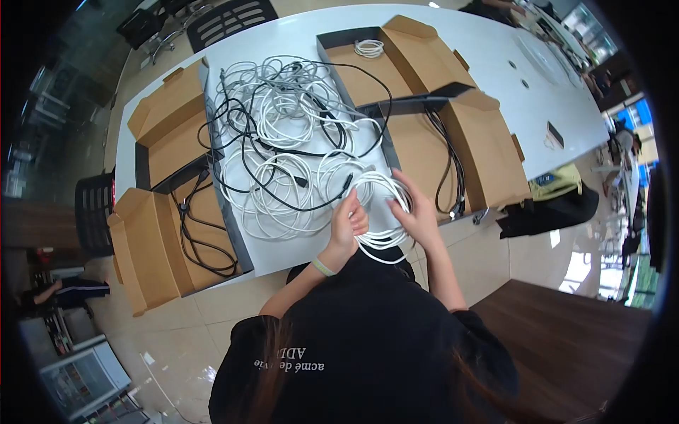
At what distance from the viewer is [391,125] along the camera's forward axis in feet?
1.945

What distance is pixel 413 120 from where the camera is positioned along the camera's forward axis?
58.2 centimetres

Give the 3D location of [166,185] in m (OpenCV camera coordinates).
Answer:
(-0.512, -0.101, 0.513)

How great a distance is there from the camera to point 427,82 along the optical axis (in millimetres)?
504

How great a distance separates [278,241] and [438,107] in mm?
631

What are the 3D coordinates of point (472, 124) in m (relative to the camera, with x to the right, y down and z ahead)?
(0.420, -0.285, 0.514)

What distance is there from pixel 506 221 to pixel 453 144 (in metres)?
0.752

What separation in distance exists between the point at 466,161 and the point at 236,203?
0.660 m

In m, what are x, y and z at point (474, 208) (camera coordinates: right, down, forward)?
(0.419, -0.030, 0.552)

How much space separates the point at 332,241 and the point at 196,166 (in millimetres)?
470

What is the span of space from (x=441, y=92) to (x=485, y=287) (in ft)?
4.544

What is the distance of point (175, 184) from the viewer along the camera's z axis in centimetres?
52.7

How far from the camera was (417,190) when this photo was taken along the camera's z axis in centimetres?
33.4

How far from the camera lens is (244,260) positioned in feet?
1.792

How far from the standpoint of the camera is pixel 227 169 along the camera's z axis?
0.581 m

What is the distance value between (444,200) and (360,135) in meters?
0.295

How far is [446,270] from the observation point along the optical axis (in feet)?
1.125

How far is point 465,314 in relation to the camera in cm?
30.9
